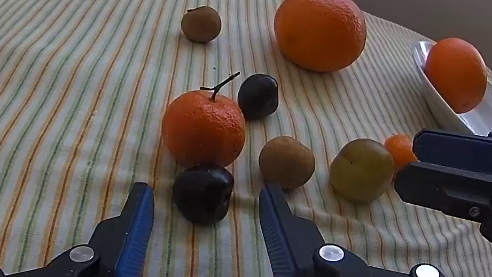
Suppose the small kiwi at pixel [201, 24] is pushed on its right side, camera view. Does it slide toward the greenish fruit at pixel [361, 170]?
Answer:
no
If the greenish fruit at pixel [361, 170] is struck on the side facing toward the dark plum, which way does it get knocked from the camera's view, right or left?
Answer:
right
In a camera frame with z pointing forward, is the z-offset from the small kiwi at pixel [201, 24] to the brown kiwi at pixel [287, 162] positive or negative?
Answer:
negative
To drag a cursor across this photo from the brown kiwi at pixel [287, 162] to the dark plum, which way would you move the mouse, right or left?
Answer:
left
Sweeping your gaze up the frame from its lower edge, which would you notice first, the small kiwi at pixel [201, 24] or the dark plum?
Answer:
the dark plum
